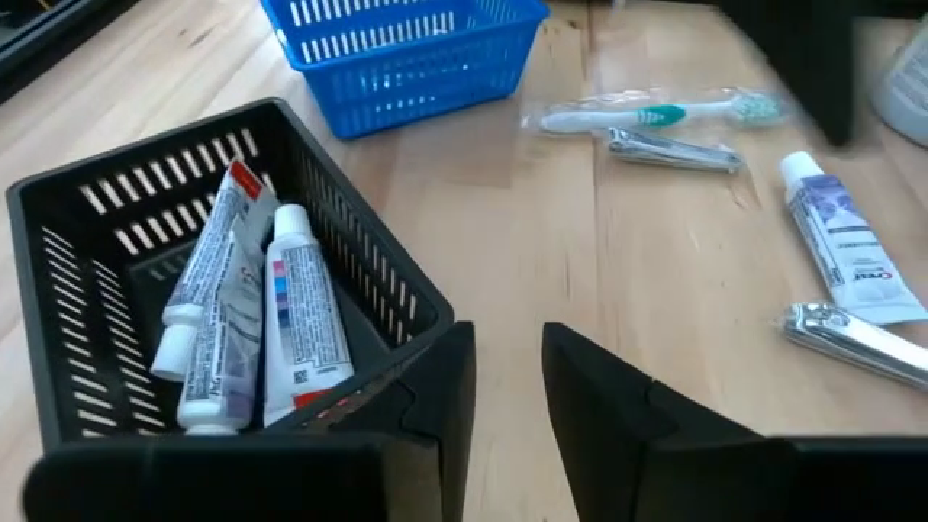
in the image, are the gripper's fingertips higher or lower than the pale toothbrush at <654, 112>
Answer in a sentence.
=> The gripper's fingertips are lower in the image.
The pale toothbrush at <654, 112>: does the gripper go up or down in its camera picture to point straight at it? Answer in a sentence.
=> Shift up, then it points at the pale toothbrush at <654, 112>.
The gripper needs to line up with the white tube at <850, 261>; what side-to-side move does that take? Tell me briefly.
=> Close to 0.169 metres to the right.
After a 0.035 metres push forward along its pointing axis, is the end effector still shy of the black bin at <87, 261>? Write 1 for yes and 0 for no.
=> 1
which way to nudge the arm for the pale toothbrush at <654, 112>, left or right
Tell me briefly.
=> Going by the photo, right.
